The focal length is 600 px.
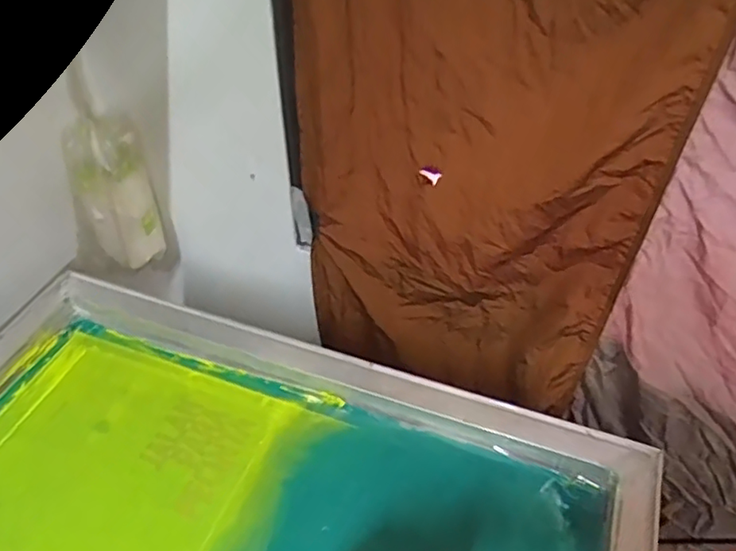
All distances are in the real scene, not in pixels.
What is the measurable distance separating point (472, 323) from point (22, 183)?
0.643m

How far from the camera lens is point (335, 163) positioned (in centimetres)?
75.2

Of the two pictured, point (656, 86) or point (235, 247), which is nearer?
point (656, 86)

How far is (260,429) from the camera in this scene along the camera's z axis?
0.580 meters

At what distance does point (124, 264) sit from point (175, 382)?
0.350 meters

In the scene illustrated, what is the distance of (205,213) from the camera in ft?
3.013

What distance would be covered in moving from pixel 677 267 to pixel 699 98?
0.181 m

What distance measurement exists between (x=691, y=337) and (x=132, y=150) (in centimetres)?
76.2

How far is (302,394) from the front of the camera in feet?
1.999

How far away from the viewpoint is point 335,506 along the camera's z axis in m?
0.523

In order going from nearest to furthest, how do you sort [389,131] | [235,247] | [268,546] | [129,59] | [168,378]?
[268,546] → [168,378] → [389,131] → [129,59] → [235,247]

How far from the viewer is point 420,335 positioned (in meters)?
0.898

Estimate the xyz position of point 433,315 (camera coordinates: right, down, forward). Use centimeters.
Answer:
(9.5, 5.8, 87.3)

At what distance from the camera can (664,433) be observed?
2.494ft

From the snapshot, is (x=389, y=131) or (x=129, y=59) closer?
(x=389, y=131)

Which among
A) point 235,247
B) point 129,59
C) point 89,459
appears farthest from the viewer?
point 235,247

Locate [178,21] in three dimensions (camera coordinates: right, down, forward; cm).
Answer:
(-22.3, -30.0, 70.8)

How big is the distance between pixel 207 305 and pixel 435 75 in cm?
63.4

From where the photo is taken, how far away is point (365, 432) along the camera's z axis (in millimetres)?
577

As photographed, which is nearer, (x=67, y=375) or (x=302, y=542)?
(x=302, y=542)

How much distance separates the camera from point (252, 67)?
27.97 inches

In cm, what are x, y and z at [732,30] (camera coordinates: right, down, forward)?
(28.9, -19.4, 47.6)

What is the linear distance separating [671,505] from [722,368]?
0.866ft
